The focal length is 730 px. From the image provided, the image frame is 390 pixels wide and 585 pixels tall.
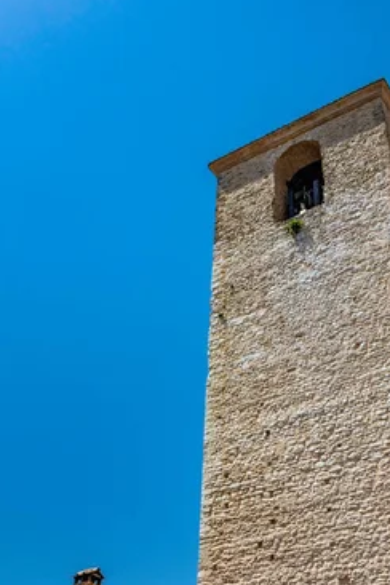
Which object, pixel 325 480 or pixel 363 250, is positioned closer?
pixel 325 480

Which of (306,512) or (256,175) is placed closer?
(306,512)

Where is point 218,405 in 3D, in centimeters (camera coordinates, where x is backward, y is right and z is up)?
(-1444, 47, -226)

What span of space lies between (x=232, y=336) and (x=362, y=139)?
5.49 m

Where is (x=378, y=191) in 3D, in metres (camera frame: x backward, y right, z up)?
(-15.38, 3.82, 2.11)

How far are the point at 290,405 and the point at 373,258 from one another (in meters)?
3.38

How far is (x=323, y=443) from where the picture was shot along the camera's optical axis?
41.2 ft

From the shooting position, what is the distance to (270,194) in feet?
57.1

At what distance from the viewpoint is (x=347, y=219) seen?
604 inches

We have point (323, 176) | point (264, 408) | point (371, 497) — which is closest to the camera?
point (371, 497)

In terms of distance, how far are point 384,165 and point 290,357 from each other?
4846mm

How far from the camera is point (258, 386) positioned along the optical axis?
14.1 meters

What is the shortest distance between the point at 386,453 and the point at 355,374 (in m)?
1.70

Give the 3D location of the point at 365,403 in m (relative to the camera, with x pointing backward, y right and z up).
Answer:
(-12.54, 2.96, -1.93)

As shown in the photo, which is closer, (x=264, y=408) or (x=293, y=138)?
(x=264, y=408)

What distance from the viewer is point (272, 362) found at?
1426 cm

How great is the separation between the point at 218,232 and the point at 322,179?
8.96ft

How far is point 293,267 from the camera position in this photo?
15444mm

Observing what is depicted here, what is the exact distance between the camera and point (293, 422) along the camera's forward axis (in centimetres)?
1314

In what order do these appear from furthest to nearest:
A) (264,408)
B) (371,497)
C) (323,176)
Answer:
1. (323,176)
2. (264,408)
3. (371,497)

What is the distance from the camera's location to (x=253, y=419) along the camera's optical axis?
1370 cm

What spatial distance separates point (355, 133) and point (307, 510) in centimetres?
906

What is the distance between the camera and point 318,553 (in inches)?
451
